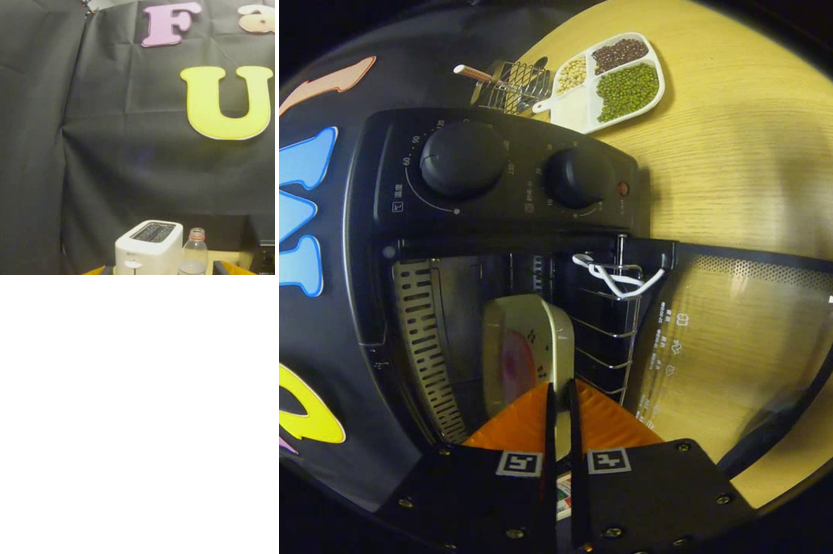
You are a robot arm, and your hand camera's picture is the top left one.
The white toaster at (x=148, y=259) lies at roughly 387 millimeters from the camera.
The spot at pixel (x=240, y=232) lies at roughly 633 millimeters from the camera.
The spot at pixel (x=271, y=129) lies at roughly 666 millimeters from the camera.
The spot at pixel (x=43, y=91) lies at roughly 789 millimeters from the camera.
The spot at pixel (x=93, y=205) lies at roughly 826 millimeters from the camera.
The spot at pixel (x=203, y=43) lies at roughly 854 millimeters from the camera.
